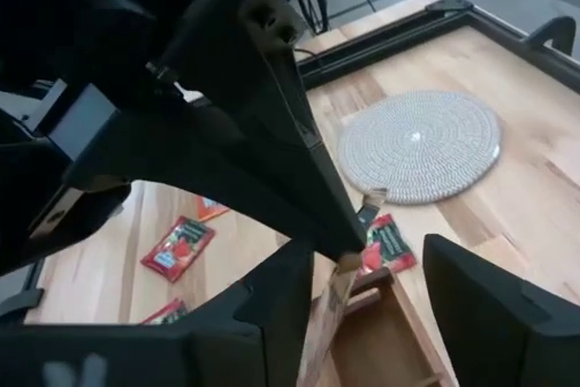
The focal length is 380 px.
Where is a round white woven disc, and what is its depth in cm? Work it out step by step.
Pixel: (420, 145)
Endpoints: (337, 147), (500, 147)
Apparent size = 500 − 337 = 163 px
Actual size ≈ 19.4 cm
Depth = focal length × actual size / apparent size = 380 × 19.4 / 163 = 45.2 cm
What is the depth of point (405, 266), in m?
0.355
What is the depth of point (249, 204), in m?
0.109
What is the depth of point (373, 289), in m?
0.299
